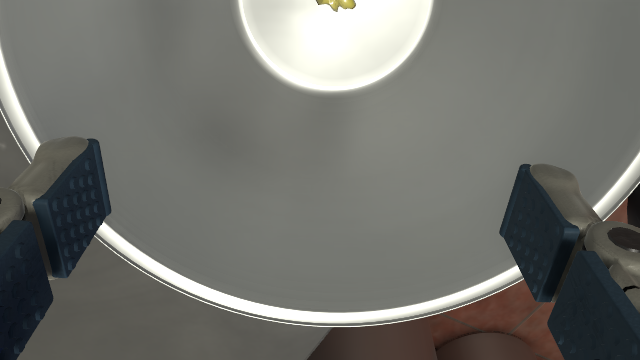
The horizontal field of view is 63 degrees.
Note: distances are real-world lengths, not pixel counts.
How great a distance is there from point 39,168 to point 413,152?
0.225m

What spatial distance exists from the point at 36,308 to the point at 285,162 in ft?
0.698

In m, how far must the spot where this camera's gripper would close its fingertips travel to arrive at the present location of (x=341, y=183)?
0.174

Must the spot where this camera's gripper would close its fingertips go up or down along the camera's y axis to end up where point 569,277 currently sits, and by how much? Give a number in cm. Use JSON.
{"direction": "down", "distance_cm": 1.9}

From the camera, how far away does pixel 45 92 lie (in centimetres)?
21.4

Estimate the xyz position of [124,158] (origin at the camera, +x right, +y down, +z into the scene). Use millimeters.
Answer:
(-94, -10, 254)

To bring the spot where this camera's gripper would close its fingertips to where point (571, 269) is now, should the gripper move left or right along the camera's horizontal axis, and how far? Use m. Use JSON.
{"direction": "right", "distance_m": 0.055}

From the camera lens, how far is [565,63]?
0.251 m

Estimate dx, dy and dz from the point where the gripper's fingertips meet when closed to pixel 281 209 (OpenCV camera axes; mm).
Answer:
(-19, 15, 162)

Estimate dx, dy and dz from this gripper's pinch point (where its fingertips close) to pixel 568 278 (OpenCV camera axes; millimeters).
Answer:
(54, 19, -31)

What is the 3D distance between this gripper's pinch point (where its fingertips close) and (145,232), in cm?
13.5

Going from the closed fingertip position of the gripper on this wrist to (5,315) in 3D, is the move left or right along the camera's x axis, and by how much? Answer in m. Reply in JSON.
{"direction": "left", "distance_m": 0.054}

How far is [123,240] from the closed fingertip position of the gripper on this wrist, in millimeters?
132

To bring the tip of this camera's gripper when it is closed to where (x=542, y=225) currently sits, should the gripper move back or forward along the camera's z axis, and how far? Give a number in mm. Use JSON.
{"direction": "back", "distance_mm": 20}

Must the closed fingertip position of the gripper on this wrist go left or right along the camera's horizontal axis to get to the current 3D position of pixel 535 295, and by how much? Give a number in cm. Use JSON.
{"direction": "right", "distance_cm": 5.3}

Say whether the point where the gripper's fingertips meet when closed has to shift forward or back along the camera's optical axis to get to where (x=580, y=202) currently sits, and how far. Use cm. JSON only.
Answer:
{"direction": "back", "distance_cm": 1.9}

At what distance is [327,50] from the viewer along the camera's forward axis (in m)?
0.312

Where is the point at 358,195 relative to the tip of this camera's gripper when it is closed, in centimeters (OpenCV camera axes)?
(2.5, 0.8, 16.9)

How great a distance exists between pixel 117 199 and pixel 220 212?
0.193 ft

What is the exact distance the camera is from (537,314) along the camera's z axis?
1.557 m
